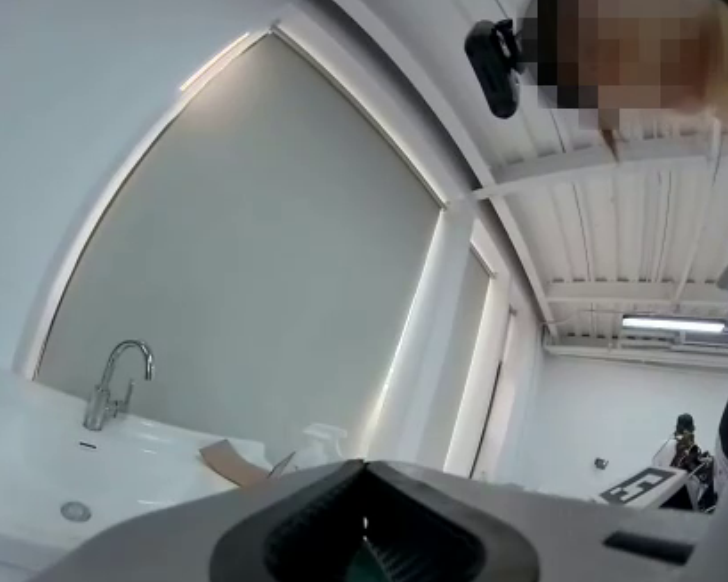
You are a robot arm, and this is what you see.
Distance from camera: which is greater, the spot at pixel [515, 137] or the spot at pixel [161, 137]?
The spot at pixel [515, 137].
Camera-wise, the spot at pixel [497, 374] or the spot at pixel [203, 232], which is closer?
The spot at pixel [203, 232].
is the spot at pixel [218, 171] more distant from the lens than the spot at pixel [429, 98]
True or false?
False.
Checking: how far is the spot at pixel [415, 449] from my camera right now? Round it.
1.4 m.
